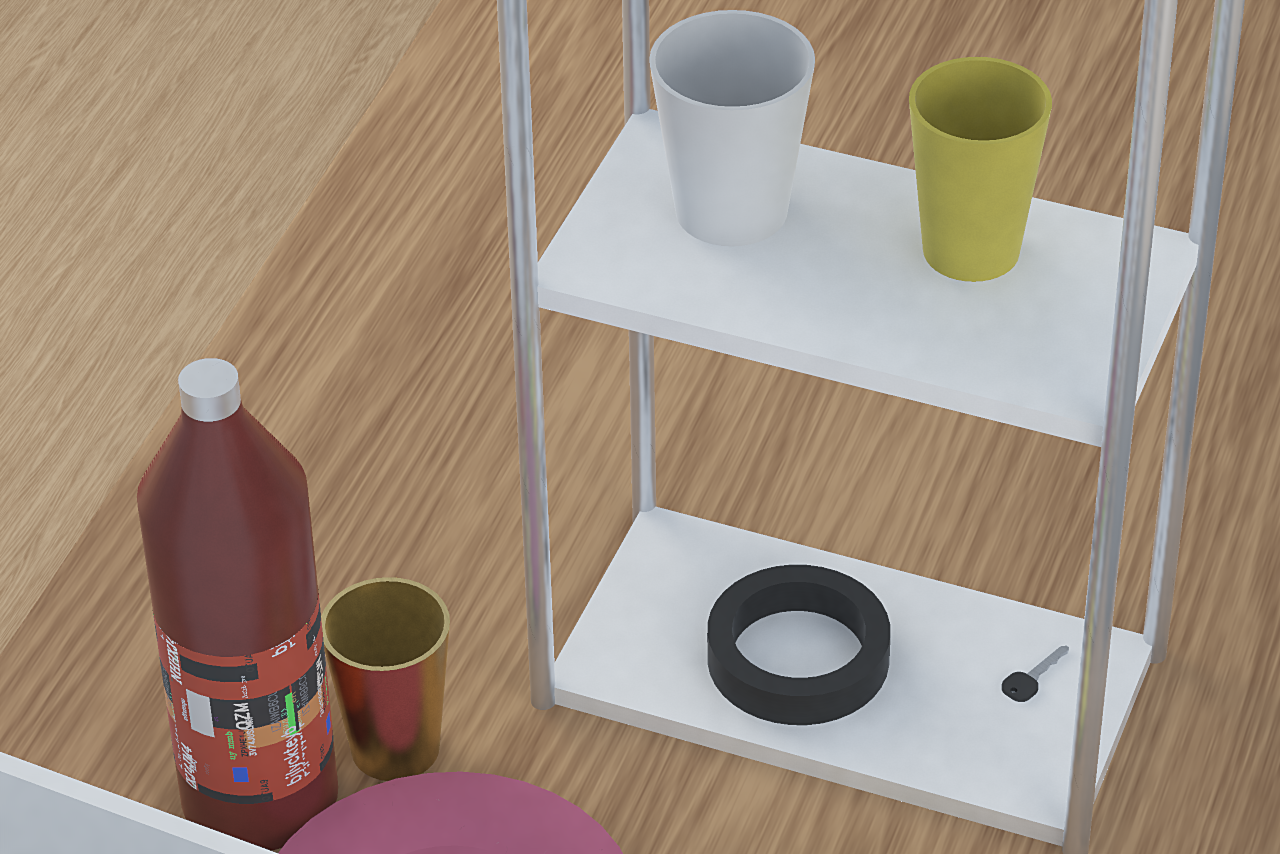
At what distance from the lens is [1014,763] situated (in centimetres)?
205.8

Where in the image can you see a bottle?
(237, 617)

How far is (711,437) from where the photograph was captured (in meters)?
2.277

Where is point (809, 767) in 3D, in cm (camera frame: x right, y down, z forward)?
(9.5, 19.0, 206.7)

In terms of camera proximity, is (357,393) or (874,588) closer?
(874,588)

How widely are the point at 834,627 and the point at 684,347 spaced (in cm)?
27.5

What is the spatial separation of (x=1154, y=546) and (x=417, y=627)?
41.5 centimetres

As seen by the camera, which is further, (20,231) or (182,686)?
(20,231)

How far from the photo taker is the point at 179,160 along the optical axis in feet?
12.297

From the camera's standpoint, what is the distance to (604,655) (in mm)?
2123

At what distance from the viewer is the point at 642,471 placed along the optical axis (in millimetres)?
2187

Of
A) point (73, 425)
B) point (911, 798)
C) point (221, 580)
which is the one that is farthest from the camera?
point (73, 425)

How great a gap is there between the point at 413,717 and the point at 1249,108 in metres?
0.812

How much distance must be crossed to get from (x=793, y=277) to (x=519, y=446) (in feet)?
0.600

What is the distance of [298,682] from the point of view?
6.447 feet

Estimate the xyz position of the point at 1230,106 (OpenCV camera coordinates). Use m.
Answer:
(0.297, -0.161, 1.861)

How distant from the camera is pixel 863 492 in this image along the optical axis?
224.0 centimetres

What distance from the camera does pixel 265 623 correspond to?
1.921 metres
